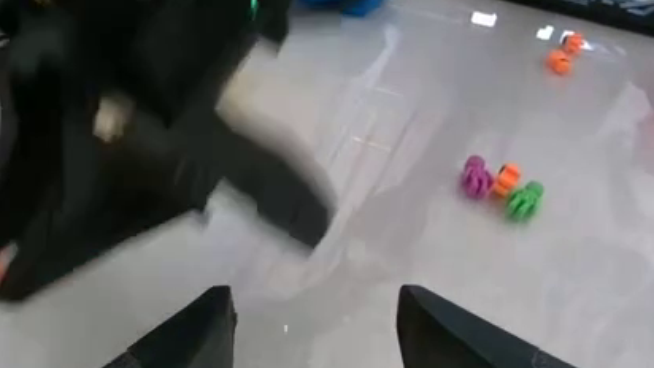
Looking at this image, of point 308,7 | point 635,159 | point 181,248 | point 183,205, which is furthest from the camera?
point 308,7

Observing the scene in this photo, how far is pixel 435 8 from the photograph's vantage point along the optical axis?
0.666 meters

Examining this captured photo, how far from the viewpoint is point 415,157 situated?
38.4 centimetres

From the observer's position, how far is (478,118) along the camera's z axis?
45.0 cm

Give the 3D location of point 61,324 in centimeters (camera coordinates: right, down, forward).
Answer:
(-11.9, 6.3, 21.3)

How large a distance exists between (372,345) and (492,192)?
0.166 metres

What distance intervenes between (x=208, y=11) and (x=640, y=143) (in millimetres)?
438

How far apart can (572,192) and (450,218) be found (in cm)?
11.0

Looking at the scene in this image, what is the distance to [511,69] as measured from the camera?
54.9 cm

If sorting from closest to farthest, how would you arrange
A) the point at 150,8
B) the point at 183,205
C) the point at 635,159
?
the point at 150,8 → the point at 183,205 → the point at 635,159

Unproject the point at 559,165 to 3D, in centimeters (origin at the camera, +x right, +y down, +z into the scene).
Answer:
(17.6, -1.3, 41.5)

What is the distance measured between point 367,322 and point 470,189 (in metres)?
0.141

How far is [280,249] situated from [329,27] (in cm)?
33.6

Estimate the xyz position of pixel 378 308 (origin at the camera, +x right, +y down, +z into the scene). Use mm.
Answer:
(26, 64, 264)

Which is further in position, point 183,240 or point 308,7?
point 308,7

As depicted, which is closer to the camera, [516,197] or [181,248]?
[181,248]

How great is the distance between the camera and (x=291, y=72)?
45.6 centimetres

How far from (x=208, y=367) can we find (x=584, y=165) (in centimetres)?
40.9

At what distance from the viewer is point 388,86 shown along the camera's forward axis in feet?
1.525

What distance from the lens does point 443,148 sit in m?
0.403

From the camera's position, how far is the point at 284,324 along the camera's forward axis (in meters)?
0.243

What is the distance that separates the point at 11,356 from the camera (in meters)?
0.195

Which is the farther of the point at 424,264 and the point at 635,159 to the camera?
the point at 635,159
